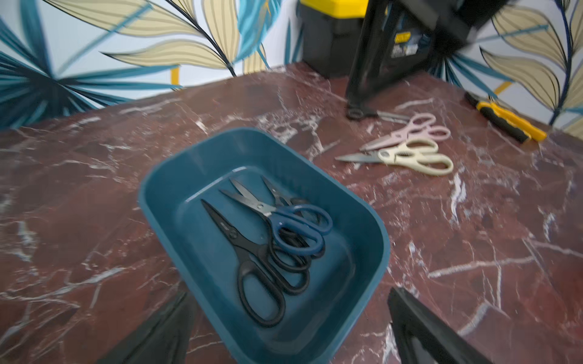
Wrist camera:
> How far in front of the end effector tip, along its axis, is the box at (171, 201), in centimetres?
15.6 cm
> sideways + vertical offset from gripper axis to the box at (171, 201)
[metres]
Left by 0.151 m and down by 0.050 m
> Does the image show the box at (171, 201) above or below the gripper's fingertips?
Above
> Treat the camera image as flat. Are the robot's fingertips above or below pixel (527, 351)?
Above
